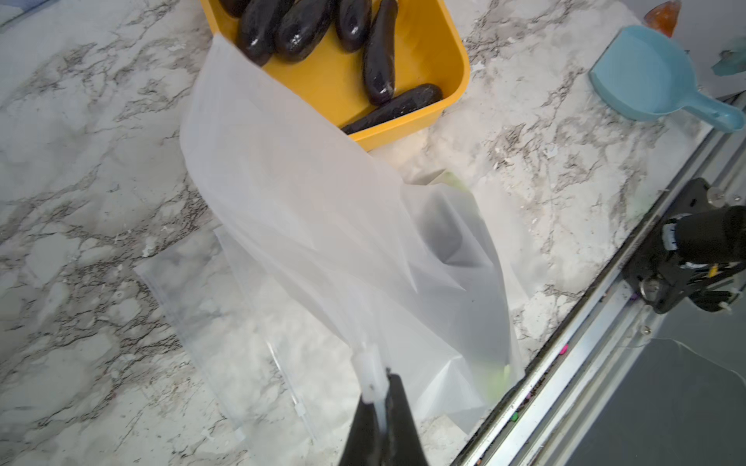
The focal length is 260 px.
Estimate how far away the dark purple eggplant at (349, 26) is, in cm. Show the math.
Actual span ≈ 4.3 cm
Opposite edges: (335, 26), (370, 26)
Apparent span = 370 − 335 = 35 px
Depth = focal length × actual span ÷ apparent span = 260 × 4.3 ÷ 35 = 31.9 cm
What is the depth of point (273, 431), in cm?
27.7
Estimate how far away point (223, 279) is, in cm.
29.4
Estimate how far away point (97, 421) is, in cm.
25.9
